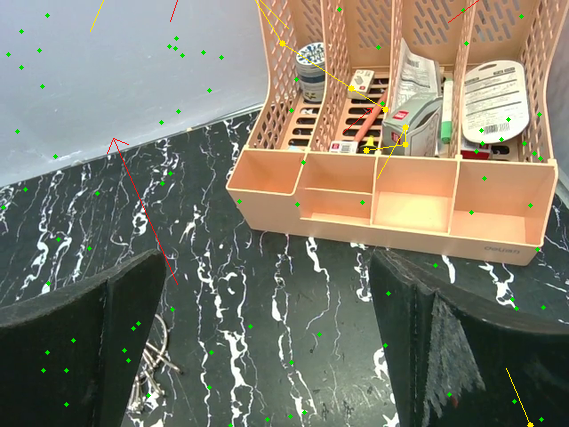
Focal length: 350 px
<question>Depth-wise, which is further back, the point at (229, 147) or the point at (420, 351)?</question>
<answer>point at (229, 147)</answer>
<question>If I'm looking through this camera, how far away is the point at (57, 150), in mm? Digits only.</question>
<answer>653</answer>
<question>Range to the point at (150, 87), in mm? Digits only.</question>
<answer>585</answer>
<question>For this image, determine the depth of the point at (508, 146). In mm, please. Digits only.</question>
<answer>440</answer>
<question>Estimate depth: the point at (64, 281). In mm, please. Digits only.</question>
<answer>498</answer>
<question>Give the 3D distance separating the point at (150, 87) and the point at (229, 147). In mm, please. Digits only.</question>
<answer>171</answer>
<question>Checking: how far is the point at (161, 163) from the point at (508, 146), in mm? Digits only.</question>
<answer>517</answer>
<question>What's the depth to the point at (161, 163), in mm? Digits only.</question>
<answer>592</answer>
